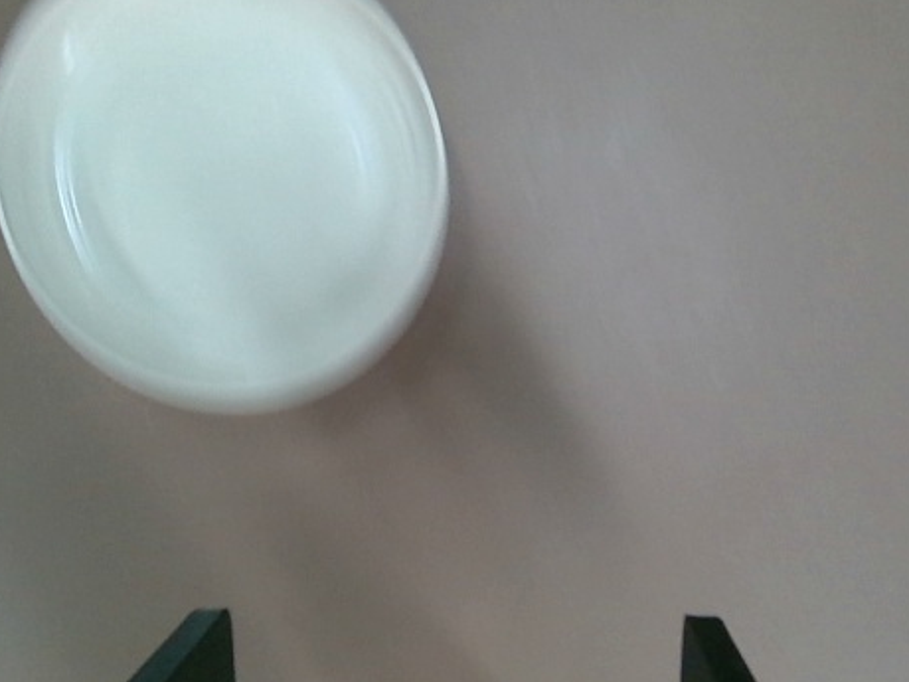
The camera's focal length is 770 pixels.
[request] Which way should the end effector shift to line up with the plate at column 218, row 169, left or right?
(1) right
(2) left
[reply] 2
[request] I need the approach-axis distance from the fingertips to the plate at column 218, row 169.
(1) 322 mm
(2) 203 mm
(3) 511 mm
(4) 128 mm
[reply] 2
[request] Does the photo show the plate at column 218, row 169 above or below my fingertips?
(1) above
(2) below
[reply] 1
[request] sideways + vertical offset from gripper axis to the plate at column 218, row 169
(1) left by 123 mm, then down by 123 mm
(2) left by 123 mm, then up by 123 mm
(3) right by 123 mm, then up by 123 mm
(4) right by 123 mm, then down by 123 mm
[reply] 2
